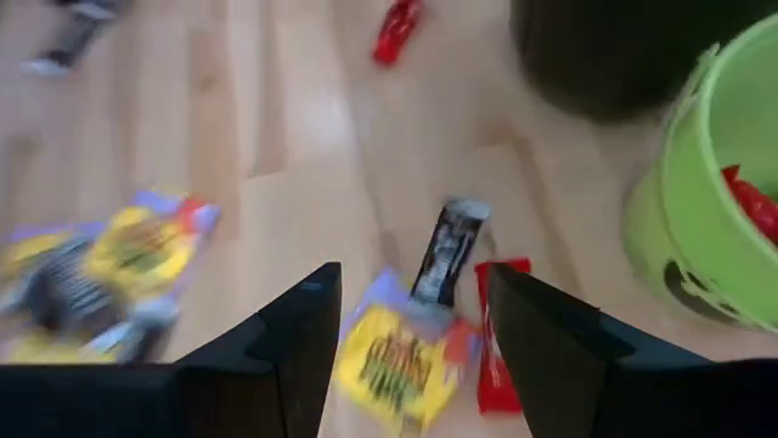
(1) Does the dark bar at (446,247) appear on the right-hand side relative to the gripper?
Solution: Yes
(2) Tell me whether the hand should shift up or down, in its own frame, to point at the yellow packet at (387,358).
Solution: Down
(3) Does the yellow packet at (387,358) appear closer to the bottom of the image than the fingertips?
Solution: Yes
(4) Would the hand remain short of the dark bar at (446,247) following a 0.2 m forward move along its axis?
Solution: No
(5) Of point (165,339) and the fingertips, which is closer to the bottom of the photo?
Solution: Point (165,339)
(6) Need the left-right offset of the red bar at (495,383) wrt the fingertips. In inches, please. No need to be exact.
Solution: Right: 2 in
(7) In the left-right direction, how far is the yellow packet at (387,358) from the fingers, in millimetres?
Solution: Left: 11 mm
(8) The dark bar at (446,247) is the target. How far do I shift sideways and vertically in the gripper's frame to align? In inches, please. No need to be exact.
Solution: Right: 1 in / down: 2 in
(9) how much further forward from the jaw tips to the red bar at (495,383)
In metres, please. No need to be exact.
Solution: 0.08 m
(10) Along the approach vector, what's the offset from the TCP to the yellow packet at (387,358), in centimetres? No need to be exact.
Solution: 10 cm
